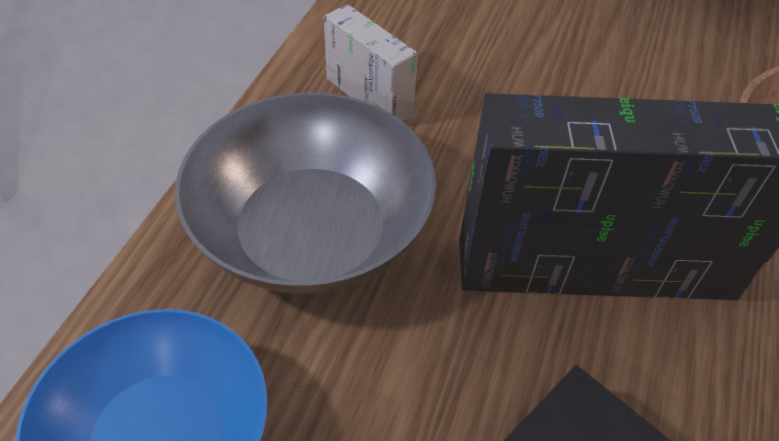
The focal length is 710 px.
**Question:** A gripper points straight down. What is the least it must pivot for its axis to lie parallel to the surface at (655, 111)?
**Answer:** 90°.

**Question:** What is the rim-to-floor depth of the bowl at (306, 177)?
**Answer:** 1.5 inches.

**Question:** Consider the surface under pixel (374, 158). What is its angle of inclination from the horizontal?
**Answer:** 49°.

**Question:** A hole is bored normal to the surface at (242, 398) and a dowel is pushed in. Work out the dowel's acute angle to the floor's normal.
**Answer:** 45°.

